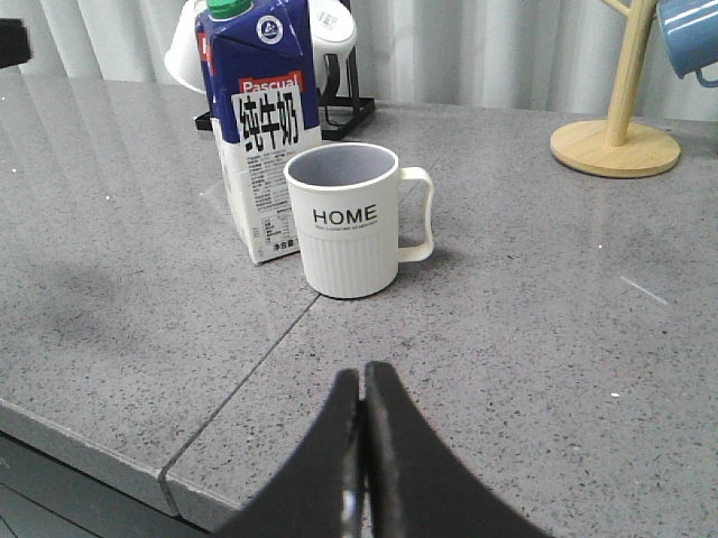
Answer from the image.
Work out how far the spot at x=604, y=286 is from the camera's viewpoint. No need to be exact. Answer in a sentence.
The camera is separated from the spot at x=604, y=286 by 0.41 metres.

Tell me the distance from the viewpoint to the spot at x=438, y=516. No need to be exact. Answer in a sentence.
The distance from the camera to the spot at x=438, y=516 comes out to 0.06 metres.

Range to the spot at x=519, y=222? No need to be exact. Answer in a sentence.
Relative to the camera, the spot at x=519, y=222 sits at a depth of 0.50 metres.

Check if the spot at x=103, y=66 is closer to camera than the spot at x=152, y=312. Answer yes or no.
no

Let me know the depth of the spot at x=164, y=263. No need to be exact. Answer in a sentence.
Measured from the camera, the spot at x=164, y=263 is 0.48 metres away.

